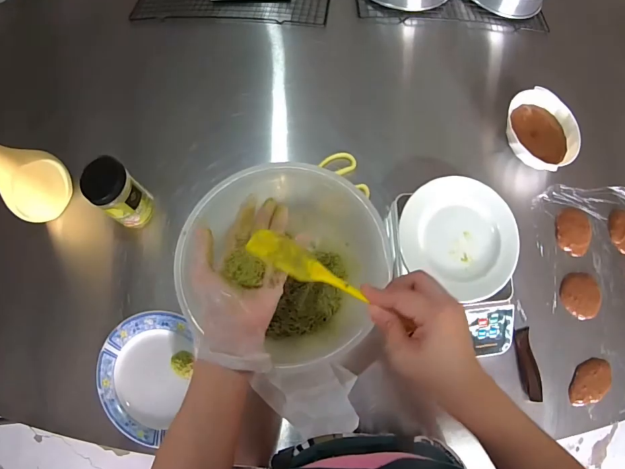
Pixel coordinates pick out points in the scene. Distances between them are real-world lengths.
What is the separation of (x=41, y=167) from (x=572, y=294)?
0.81m

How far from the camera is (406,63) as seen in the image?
818 mm

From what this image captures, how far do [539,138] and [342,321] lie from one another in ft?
1.37

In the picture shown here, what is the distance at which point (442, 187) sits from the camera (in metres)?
0.52

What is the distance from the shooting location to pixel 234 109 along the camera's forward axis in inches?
75.21

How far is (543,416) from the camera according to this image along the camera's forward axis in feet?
1.59

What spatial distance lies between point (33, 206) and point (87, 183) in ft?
0.48

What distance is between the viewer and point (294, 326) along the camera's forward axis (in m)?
0.52

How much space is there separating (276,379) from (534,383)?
0.35 metres

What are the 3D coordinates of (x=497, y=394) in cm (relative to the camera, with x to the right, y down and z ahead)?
(15.0, 12.9, 29.1)

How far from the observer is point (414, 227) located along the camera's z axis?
51.1 cm

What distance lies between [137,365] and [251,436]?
0.22 m

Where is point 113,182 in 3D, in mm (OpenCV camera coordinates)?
(-255, -66, 486)

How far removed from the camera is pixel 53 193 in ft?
1.81

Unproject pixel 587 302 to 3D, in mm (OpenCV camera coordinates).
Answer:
(422, 108, 525)

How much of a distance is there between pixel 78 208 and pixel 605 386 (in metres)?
0.91

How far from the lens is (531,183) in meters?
0.60

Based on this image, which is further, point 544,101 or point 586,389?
point 544,101

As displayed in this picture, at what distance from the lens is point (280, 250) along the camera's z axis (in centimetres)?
33.9
